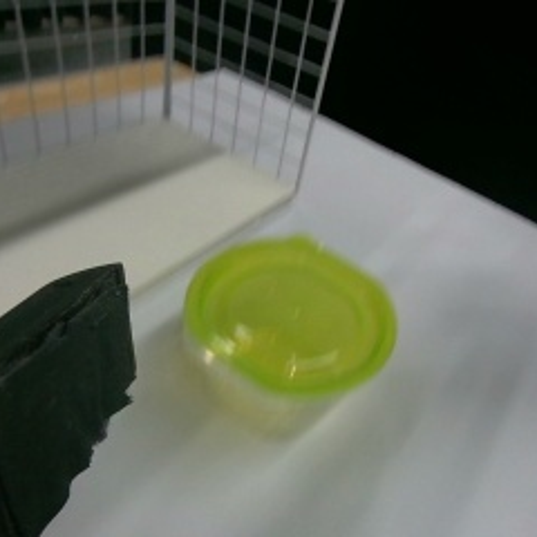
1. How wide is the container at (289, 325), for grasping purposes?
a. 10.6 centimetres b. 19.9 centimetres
a.
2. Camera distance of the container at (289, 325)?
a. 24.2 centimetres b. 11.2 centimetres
a.
